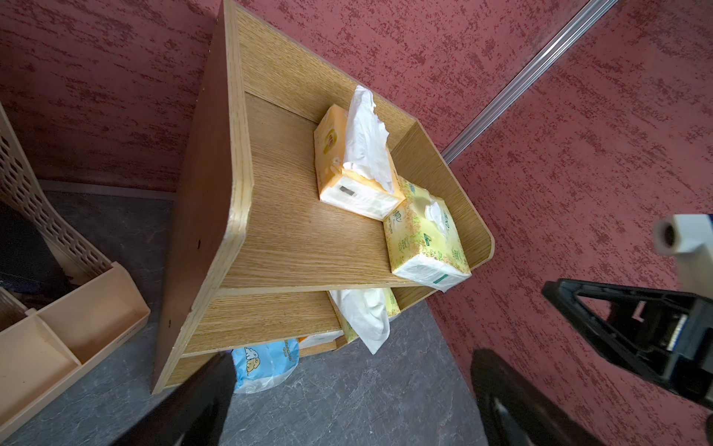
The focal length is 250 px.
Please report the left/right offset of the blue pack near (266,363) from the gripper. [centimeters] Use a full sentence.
Relative to the jaws, the side-to-side position of the blue pack near (266,363) is 14 cm to the left.
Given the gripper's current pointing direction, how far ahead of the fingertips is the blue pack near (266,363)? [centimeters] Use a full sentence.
The fingertips would come level with the blue pack near (266,363) after a forward move of 20 cm.
